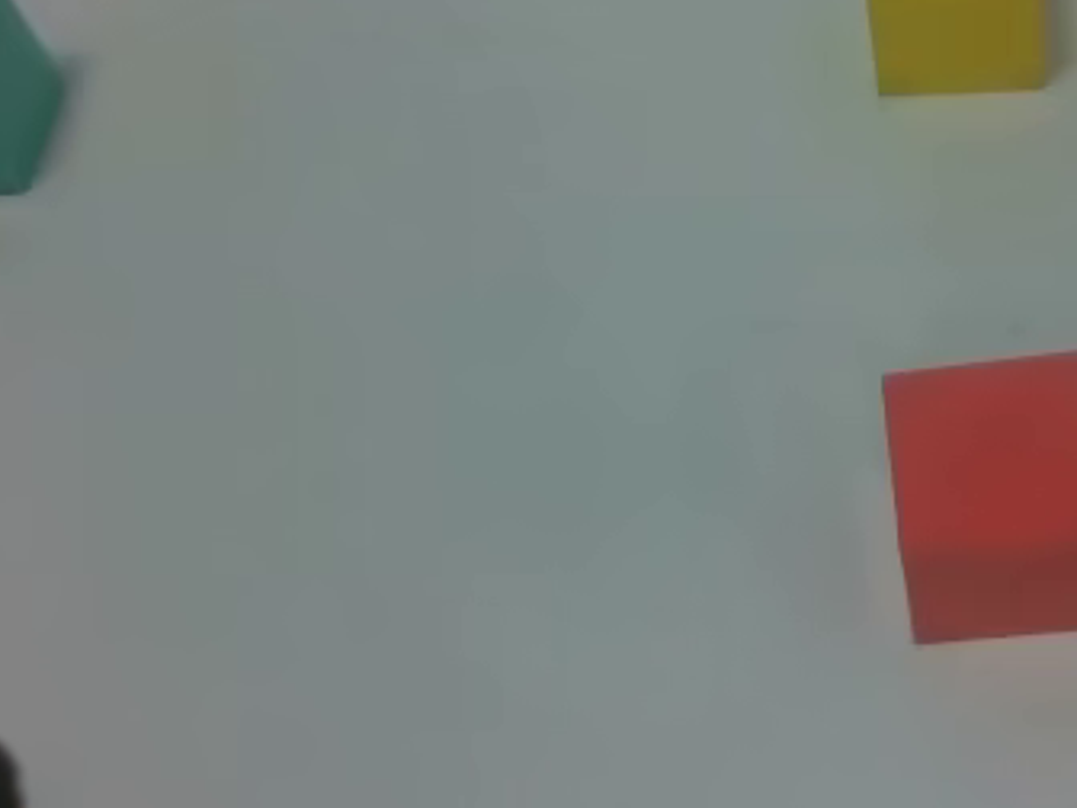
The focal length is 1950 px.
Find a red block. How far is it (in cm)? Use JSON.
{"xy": [1001, 460], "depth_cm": 36.8}
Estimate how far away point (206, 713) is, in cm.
40.7
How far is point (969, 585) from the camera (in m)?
0.37
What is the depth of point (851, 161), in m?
0.47
